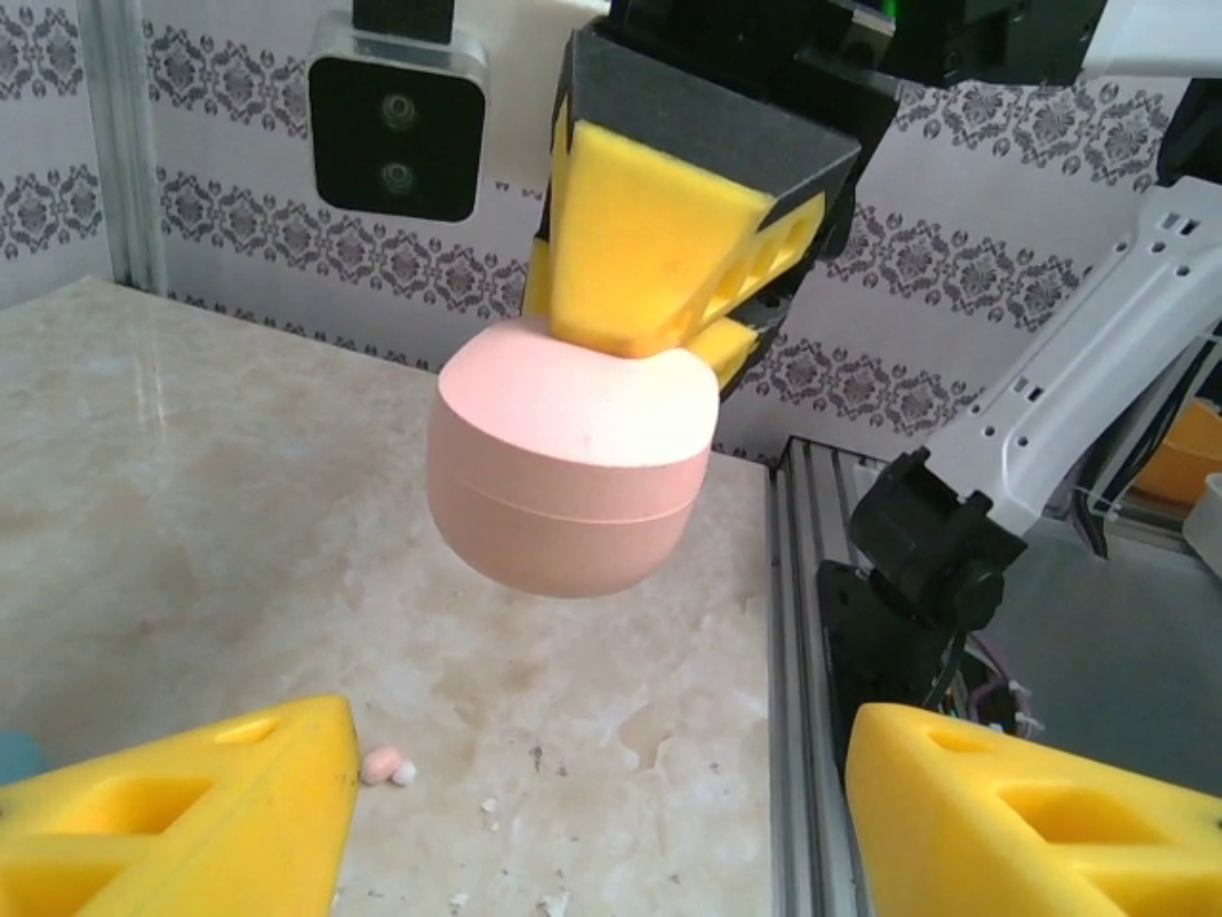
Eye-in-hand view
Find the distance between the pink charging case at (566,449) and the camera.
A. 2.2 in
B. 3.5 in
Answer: B
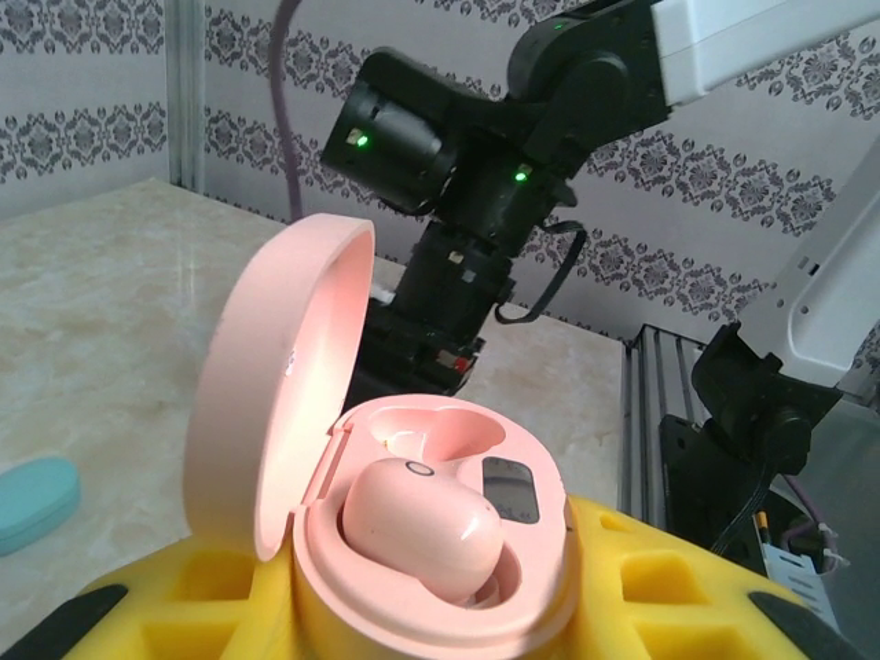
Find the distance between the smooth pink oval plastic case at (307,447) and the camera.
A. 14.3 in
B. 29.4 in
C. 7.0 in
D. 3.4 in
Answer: D
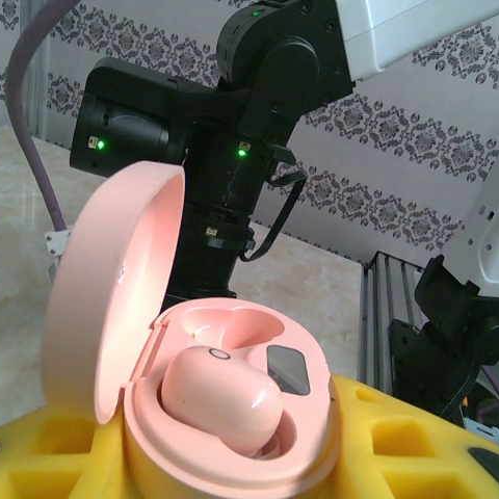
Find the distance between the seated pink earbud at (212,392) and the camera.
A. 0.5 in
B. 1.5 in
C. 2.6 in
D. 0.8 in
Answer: C
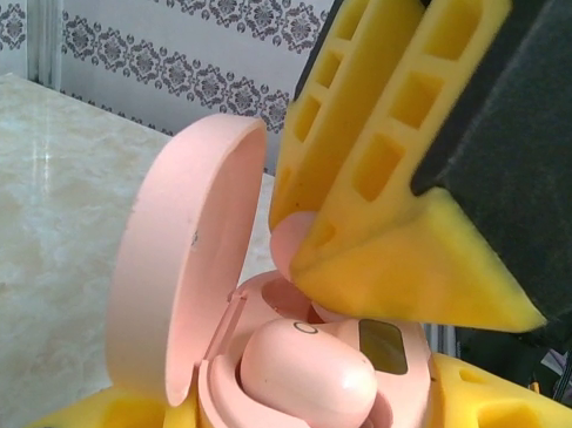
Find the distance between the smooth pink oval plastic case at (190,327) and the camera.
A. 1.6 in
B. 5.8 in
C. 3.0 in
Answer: C
